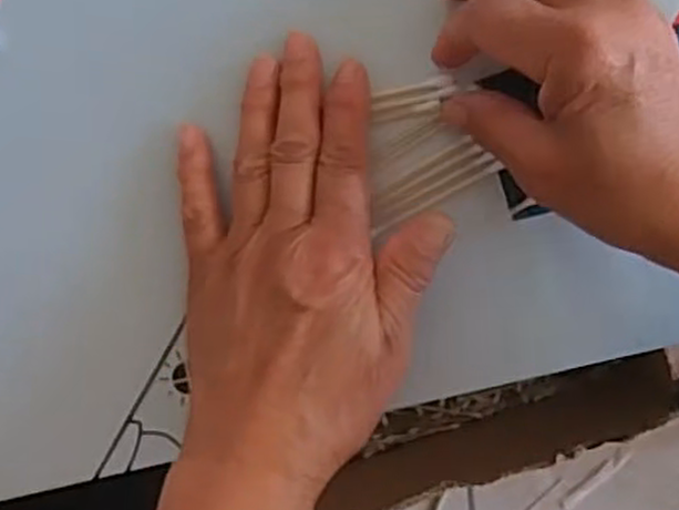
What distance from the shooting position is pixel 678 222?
0.861 feet

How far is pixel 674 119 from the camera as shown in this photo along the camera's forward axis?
0.262 m

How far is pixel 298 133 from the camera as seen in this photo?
32.0cm

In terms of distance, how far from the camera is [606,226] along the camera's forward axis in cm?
27.6

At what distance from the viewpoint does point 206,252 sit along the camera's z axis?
332 mm

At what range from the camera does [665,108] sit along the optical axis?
10.29 inches

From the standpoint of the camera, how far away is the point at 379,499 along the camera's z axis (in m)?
0.800

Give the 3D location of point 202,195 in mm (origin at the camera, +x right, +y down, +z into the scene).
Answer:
(-54, -24, 335)

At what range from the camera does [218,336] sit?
1.037 ft

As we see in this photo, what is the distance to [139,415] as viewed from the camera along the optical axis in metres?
0.365
